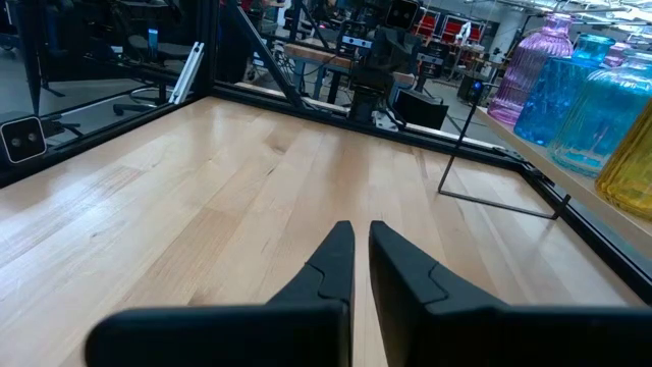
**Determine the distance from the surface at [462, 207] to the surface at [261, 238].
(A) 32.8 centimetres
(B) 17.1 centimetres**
A

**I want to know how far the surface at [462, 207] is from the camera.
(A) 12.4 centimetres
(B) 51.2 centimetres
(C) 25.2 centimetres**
B

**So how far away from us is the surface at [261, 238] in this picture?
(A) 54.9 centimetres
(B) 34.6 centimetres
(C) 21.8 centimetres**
B

